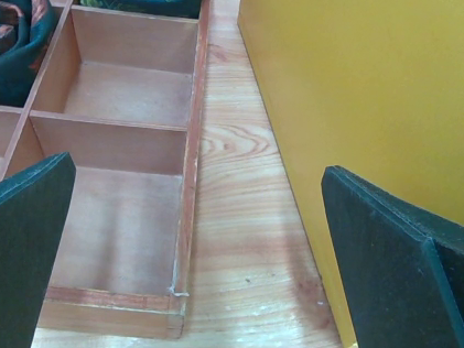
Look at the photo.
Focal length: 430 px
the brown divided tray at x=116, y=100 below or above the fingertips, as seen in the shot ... Above.
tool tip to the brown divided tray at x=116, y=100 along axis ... 10.8 cm.
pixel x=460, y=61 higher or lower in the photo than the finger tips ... Higher.
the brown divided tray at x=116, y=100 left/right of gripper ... Left.
